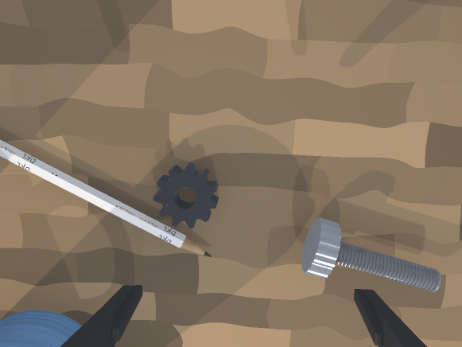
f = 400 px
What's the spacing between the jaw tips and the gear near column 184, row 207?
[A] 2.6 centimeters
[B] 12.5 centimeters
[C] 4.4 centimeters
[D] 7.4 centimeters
[D] 7.4 centimeters
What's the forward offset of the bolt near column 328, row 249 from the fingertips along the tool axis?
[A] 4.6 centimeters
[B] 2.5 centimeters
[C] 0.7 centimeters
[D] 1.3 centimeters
[A] 4.6 centimeters
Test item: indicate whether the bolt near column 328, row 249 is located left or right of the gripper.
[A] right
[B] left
[A] right
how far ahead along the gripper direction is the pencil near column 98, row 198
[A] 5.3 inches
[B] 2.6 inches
[B] 2.6 inches
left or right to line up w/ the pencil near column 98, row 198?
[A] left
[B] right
[A] left
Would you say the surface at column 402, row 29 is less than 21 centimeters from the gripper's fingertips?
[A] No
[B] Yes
[B] Yes
